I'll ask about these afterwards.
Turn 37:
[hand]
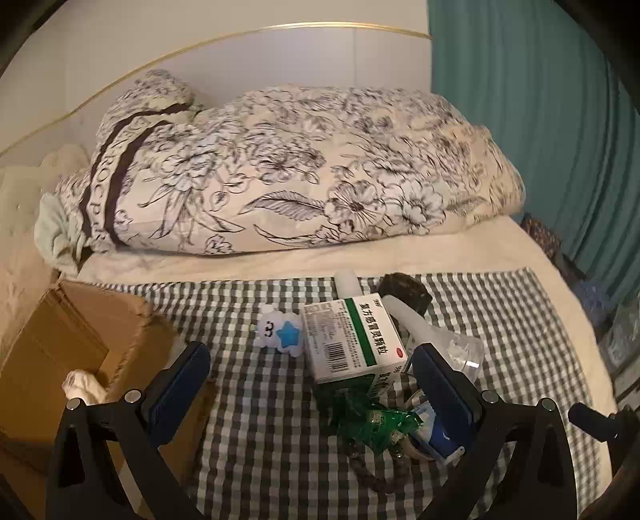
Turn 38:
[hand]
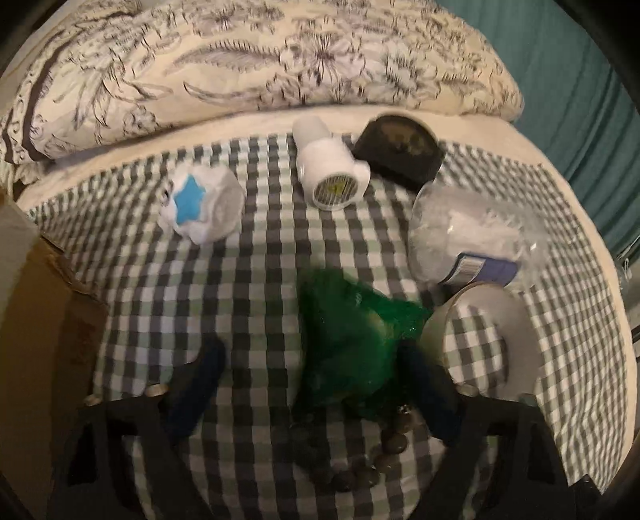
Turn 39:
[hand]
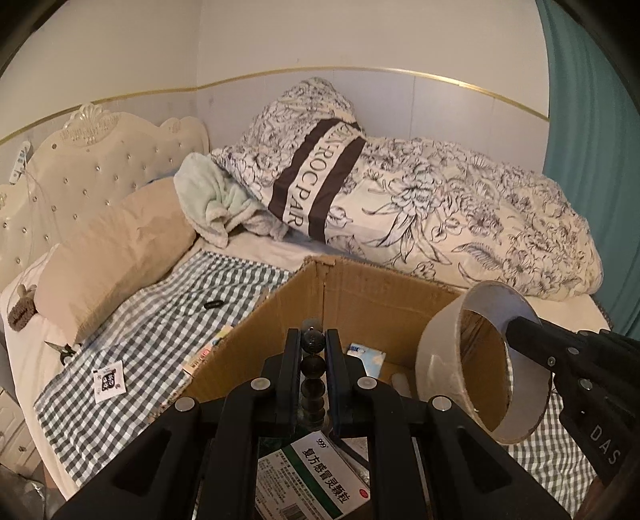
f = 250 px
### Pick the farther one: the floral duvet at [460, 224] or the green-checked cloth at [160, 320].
My answer is the floral duvet.

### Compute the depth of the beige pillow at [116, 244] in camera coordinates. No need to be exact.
16 inches.

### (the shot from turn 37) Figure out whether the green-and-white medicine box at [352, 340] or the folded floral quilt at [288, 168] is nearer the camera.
The green-and-white medicine box, it seems.

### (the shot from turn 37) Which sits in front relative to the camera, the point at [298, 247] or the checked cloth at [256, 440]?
The checked cloth at [256, 440] sits closer.

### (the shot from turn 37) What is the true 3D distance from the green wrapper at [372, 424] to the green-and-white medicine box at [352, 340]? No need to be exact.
3 inches

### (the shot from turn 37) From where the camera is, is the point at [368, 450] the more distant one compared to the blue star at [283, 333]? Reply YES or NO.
NO.

